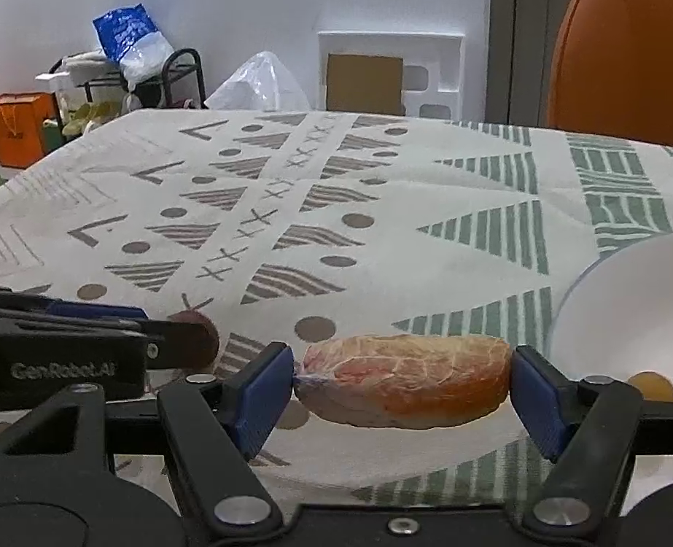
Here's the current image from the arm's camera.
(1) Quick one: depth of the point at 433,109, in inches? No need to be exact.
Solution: 64 in
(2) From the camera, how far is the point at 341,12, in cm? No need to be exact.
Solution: 156 cm
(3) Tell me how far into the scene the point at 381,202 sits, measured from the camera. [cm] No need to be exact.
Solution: 34 cm
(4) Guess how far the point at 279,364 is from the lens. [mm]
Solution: 124 mm
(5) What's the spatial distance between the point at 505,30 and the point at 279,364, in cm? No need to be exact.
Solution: 158 cm
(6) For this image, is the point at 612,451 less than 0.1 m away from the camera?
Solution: yes
